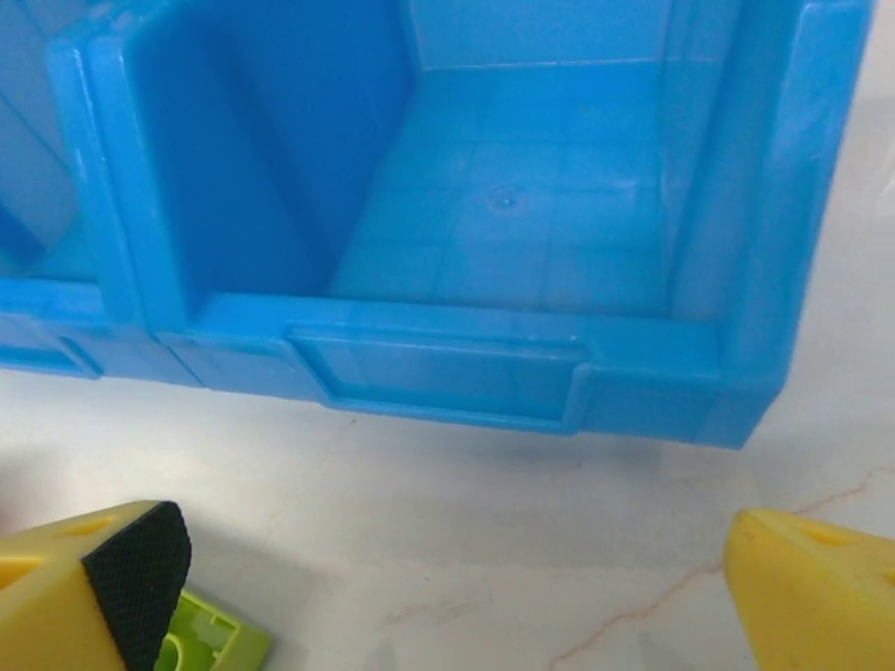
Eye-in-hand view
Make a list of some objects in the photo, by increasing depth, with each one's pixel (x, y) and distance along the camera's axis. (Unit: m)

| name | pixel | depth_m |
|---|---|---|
| green plastic block | [200, 636] | 0.140 |
| blue plastic bin | [551, 215] | 0.219 |
| blue plastic bin | [55, 273] | 0.246 |

